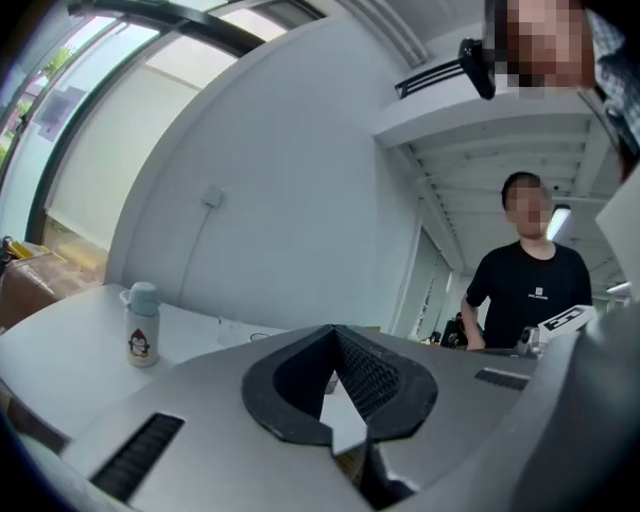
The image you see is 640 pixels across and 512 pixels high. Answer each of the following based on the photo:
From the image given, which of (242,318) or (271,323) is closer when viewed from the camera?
(242,318)

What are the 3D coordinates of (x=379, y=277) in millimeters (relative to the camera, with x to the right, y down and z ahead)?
(549, 200, 1418)

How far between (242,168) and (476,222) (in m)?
3.252

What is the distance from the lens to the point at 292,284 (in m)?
0.922

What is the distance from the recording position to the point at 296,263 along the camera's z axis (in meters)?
0.927

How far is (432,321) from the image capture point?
3.465 meters

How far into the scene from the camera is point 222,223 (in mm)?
688

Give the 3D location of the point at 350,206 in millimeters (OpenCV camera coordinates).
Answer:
(224, -366, 1122)

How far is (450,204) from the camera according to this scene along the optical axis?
1.941 m

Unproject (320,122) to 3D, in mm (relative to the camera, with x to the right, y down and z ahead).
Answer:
(-10, -913, 893)

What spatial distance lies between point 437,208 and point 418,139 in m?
1.143

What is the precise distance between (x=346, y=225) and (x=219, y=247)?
0.813 m

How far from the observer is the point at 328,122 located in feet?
3.048

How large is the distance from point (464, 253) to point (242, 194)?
15.833 feet

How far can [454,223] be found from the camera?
2.319 meters

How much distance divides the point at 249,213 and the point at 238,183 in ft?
0.524

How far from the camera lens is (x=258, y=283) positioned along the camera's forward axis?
813 mm

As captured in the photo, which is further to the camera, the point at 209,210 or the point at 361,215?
the point at 361,215

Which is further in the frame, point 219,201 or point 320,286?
point 320,286

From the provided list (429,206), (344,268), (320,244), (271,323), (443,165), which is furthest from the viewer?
(429,206)

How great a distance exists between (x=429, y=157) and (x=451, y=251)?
267.5cm

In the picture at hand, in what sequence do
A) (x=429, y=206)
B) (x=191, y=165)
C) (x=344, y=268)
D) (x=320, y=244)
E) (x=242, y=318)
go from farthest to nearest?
1. (x=429, y=206)
2. (x=344, y=268)
3. (x=320, y=244)
4. (x=242, y=318)
5. (x=191, y=165)

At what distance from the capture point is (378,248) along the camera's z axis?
136.5 cm
